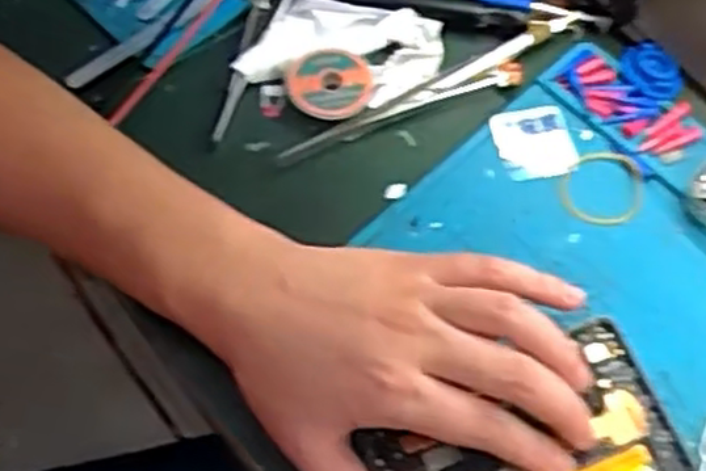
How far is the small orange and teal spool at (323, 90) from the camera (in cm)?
49.4
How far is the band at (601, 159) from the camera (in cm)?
47.6
